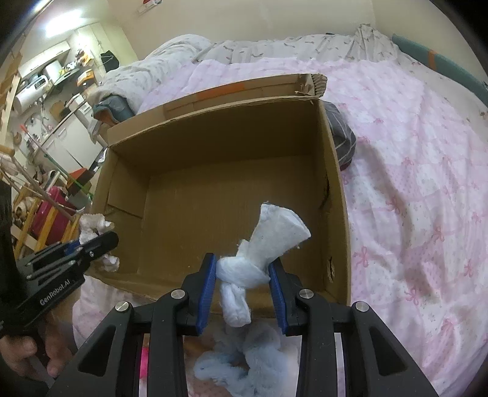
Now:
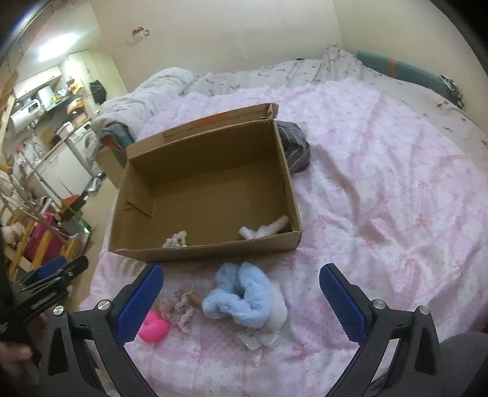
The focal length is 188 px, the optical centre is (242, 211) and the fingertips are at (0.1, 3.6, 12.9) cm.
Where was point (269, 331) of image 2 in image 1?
out of view
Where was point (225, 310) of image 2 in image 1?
[221, 385]
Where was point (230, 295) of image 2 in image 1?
[229, 369]
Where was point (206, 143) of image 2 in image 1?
[215, 123]
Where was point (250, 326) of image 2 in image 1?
out of view
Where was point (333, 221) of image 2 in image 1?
[378, 256]
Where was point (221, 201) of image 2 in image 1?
[234, 207]
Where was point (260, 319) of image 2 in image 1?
out of view
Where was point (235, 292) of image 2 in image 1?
[238, 362]
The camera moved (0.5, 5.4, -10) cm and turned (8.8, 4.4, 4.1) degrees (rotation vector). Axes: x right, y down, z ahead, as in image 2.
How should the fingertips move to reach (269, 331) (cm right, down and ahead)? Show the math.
In image 1: out of view, so can't triangulate
Depth by eye ≈ 18.1 cm
Right of the camera ≈ 3.0 cm
Down from the camera ≈ 13.6 cm
Offset = (right, down, depth) - fingertips = (3.0, 13.6, 18.1) - (0.1, 3.6, 12.9) = (2.9, 10.0, 5.2) cm
Between the fingers? no
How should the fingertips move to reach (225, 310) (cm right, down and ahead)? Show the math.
In image 1: (221, 385)
Lens distortion: too large to triangulate
Depth by eye ≈ 18.0 cm
Right of the camera ≈ -1.8 cm
Down from the camera ≈ 10.5 cm
Offset = (right, down, depth) - fingertips = (-1.8, 10.5, 18.0) - (0.1, 3.6, 12.9) = (-1.9, 6.9, 5.1) cm
Between the fingers? no
